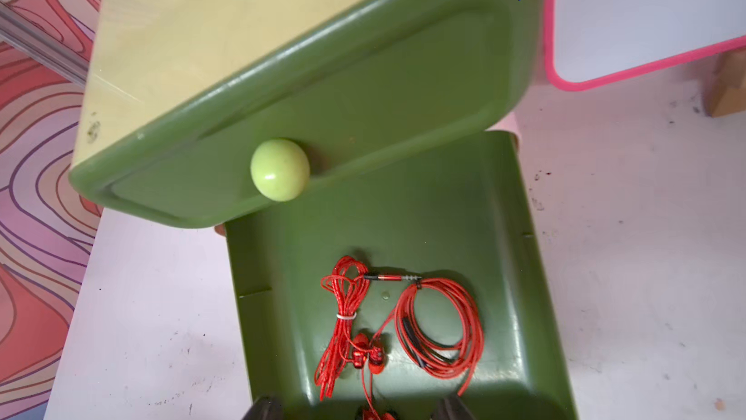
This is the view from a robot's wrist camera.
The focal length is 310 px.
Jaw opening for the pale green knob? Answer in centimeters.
2.4 cm
